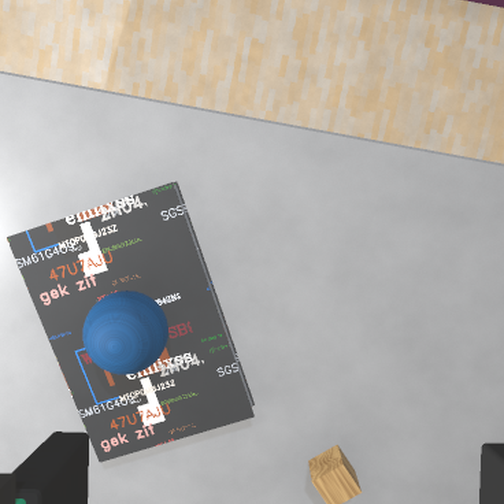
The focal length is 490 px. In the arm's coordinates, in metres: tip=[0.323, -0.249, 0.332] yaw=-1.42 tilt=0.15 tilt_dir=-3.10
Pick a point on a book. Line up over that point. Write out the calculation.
Book: at (162, 270)
Going straight down, the gripper lands at: (266, 265)
Error right in the picture ≈ -0.076 m
Error up in the picture ≈ -0.002 m
Picture right, in the arm's axes = (cos(yaw), sin(yaw)) = (cos(-1.42), sin(-1.42)) = (0.150, -0.989)
Picture up, in the arm's axes = (-sin(yaw), cos(yaw)) = (0.989, 0.150)
Move = error right × picture right + error up × picture up = -0.076 × (0.150, -0.989) + (-0.002) × (0.989, 0.150) = (-0.013, 0.075) m
Goal = tip + move = (0.323, -0.249) + (-0.013, 0.075) = (0.310, -0.174) m
Distance to move = √((-0.013)² + 0.075²) = 0.076 m
Lined up before moving (within 0.02 m)? 0.076 ≥ 0.02, so no
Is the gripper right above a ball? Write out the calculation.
Ball: at (125, 332)
Going straight down, the gripper lands at: (266, 265)
Error right in the picture ≈ -0.089 m
Error up in the picture ≈ -0.031 m
Picture right, in the arm's axes = (cos(yaw), sin(yaw)) = (cos(-1.42), sin(-1.42)) = (0.150, -0.989)
Picture up, in the arm's axes = (-sin(yaw), cos(yaw)) = (0.989, 0.150)
Move = error right × picture right + error up × picture up = -0.089 × (0.150, -0.989) + (-0.031) × (0.989, 0.150) = (-0.044, 0.083) m
Goal = tip + move = (0.323, -0.249) + (-0.044, 0.083) = (0.279, -0.166) m
Distance to move = √((-0.044)² + 0.083²) = 0.094 m
Lined up (within 0.02 m)? 0.094 ≥ 0.02, so no
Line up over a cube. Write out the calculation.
Cube: at (334, 477)
Going straight down, the gripper lands at: (266, 265)
Error right in the picture ≈ 0.058 m
Error up in the picture ≈ -0.157 m
Picture right, in the arm's axes = (cos(yaw), sin(yaw)) = (cos(-1.42), sin(-1.42)) = (0.150, -0.989)
Picture up, in the arm's axes = (-sin(yaw), cos(yaw)) = (0.989, 0.150)
Move = error right × picture right + error up × picture up = 0.058 × (0.150, -0.989) + (-0.157) × (0.989, 0.150) = (-0.147, -0.081) m
Goal = tip + move = (0.323, -0.249) + (-0.147, -0.081) = (0.176, -0.330) m
Distance to move = √((-0.147)² + (-0.081)²) = 0.168 m
Lined up before moving (within 0.02 m)? 0.168 ≥ 0.02, so no
